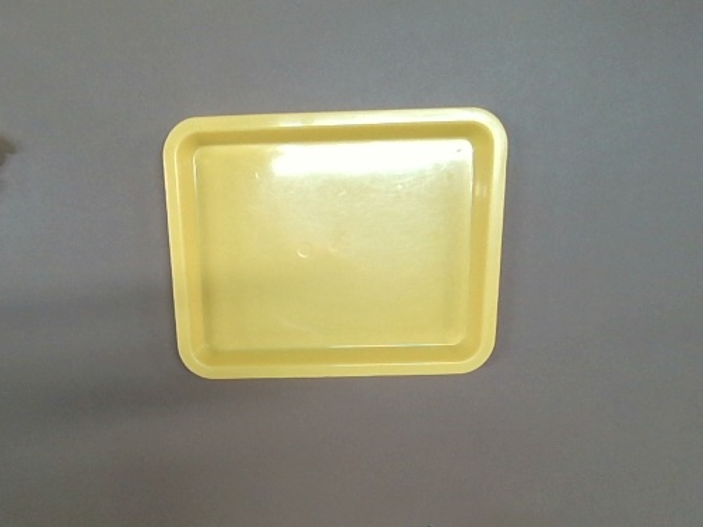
### Am I right that the yellow tray is wider than 20 cm? (yes/no)
yes

